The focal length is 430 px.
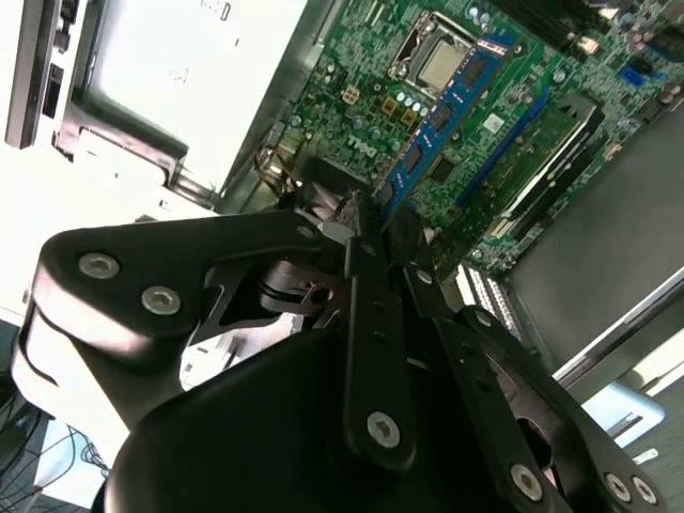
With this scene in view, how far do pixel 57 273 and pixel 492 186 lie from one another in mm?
309

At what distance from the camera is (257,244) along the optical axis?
10.2 centimetres

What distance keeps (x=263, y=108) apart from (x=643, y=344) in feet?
0.847

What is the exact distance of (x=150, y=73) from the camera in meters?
0.198

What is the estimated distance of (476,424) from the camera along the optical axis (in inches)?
2.93

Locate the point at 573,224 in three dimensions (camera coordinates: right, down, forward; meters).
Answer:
(0.195, -0.024, 0.352)

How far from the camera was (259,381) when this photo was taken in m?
0.072

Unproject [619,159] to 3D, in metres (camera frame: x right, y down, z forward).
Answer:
(0.223, -0.075, 0.336)

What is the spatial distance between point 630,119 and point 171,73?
33.2 cm

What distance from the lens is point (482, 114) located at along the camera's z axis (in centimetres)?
33.4

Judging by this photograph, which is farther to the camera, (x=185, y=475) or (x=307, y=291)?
(x=307, y=291)

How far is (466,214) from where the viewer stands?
0.344 m

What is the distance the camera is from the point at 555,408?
9.8 centimetres

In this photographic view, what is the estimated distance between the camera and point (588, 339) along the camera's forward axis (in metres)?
0.285

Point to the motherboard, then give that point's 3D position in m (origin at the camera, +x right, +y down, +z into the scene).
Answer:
(342,90), at (0.001, -0.127, 0.330)

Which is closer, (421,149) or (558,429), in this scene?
(558,429)

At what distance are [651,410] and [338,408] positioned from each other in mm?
543
